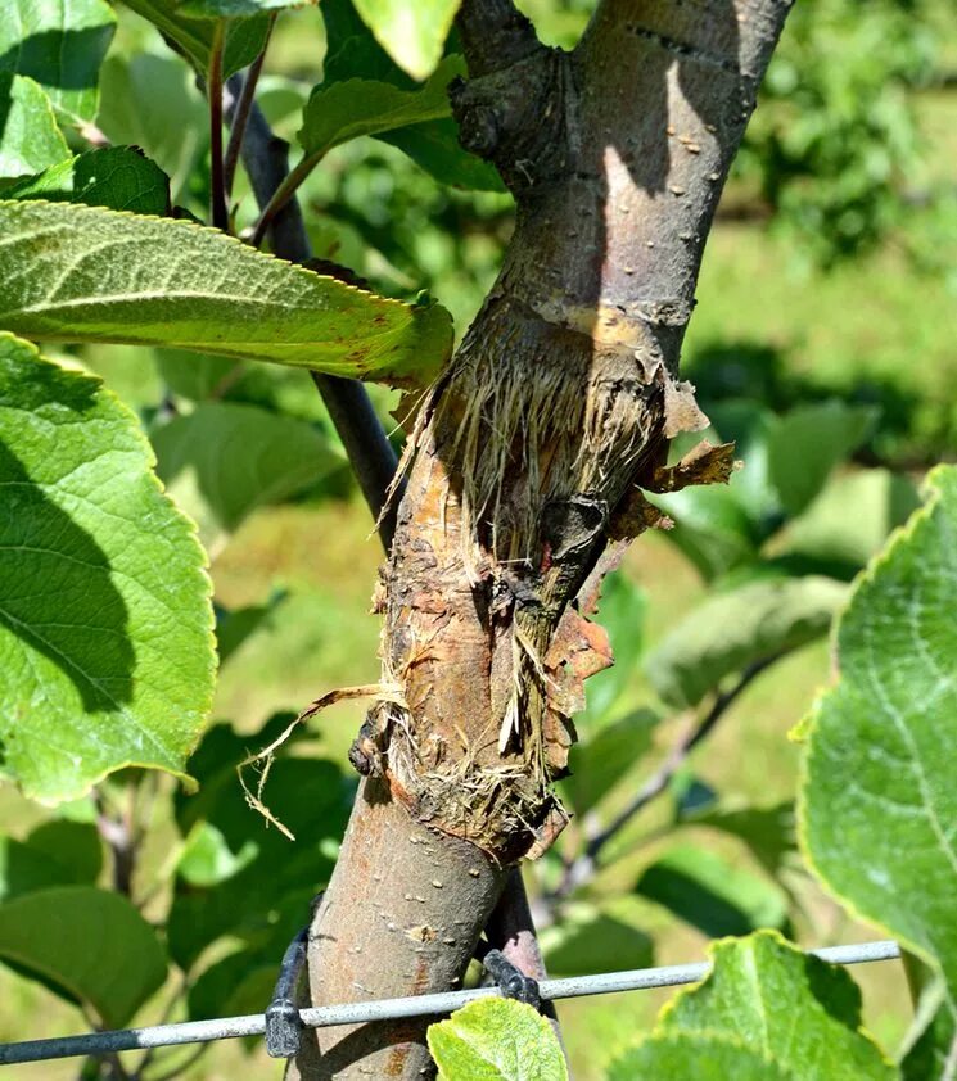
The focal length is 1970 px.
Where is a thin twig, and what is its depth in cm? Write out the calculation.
Location: (332, 388)
Endpoints: (231, 80), (389, 546)
Size in pixels = sqrt((389 - 231)^2 + (546 - 80)^2) = 492 px
Physical size: about 10.7 cm
Depth = focal length * physical size / size in pixels = 1970 * 10.7 / 492 = 42.8 cm
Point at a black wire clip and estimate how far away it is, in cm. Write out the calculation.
Location: (285, 1003)
Endpoints: (278, 1057), (303, 927)
Size in pixels = sqrt((303 - 278)^2 + (1057 - 927)^2) = 132 px
Physical size: about 2.5 cm
Depth = focal length * physical size / size in pixels = 1970 * 2.5 / 132 = 37.3 cm
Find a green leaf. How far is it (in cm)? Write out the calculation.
Location: (781, 1009)
Endpoints: (684, 991), (894, 1071)
Size in pixels = sqrt((894 - 684)^2 + (1071 - 991)^2) = 225 px
Physical size: about 3.9 cm
Depth = focal length * physical size / size in pixels = 1970 * 3.9 / 225 = 34.1 cm
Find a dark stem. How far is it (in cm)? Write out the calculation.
Location: (657, 781)
Endpoints: (551, 899), (782, 652)
Size in pixels = sqrt((782 - 551)^2 + (899 - 652)^2) = 338 px
Physical size: about 11.7 cm
Depth = focal length * physical size / size in pixels = 1970 * 11.7 / 338 = 68.2 cm
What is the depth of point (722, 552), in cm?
70.0
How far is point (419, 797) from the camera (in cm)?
37.1
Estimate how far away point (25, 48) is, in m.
0.456
